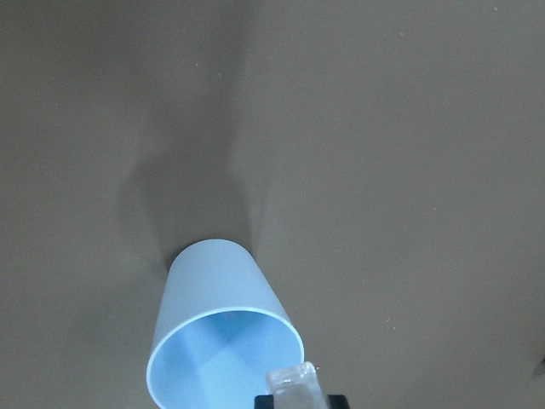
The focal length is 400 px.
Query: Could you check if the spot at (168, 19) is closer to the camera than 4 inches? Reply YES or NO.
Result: NO
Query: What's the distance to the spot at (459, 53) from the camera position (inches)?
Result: approx. 9.4 inches
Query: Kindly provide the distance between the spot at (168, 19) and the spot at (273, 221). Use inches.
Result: approx. 5.2 inches
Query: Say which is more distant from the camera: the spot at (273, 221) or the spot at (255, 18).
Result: the spot at (273, 221)
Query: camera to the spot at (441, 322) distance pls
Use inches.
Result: approx. 13.3 inches
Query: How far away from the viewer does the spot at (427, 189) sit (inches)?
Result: approx. 10.8 inches
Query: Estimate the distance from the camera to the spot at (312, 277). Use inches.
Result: approx. 11.2 inches
